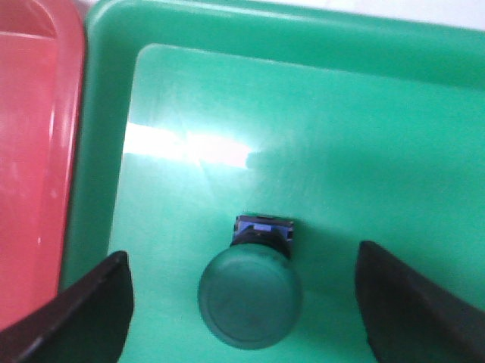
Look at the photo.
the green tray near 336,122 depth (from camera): 20 cm
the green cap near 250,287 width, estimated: 4 cm
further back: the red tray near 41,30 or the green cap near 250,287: The red tray
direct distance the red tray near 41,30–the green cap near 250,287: 18 cm
